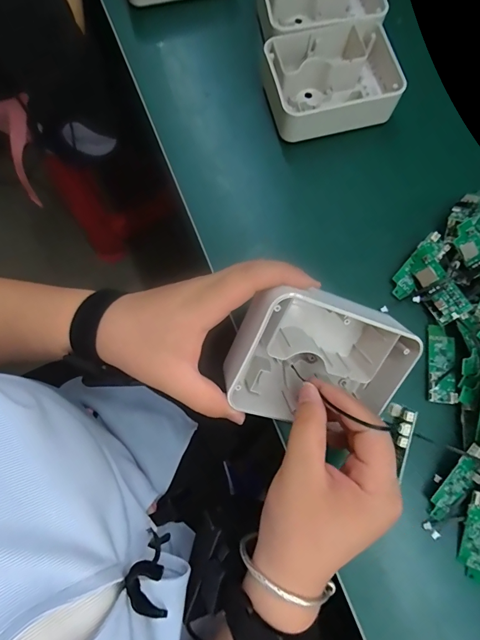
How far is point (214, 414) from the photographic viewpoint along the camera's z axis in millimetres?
264

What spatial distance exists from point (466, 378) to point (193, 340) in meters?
0.244

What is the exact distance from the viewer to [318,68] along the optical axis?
37.0cm

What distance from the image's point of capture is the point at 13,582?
16.6 centimetres

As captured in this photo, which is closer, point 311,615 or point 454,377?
point 311,615

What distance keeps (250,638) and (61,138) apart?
0.726 meters

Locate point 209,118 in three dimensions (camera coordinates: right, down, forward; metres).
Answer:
(-0.034, -0.224, 0.402)

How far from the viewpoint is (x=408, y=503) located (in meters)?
0.319

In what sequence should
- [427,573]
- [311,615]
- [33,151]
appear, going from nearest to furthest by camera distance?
[311,615] < [427,573] < [33,151]

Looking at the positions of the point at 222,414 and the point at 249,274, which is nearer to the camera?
the point at 249,274

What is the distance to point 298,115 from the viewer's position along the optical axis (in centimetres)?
35.3

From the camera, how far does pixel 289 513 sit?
0.221 m

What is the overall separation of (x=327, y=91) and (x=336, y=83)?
0.012 metres

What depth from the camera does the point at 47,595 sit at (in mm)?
171

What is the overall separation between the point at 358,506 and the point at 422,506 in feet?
0.481

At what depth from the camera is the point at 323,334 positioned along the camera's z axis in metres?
0.297

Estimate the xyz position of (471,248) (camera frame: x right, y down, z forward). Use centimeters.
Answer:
(21.4, -6.6, 33.4)

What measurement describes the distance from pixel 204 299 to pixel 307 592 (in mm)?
192

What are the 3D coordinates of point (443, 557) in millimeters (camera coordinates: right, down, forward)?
(169, 197, 300)

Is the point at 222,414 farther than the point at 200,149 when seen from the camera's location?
No

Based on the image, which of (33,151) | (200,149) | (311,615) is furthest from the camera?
(33,151)

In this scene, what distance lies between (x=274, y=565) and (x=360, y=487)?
0.071 metres

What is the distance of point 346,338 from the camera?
299 millimetres
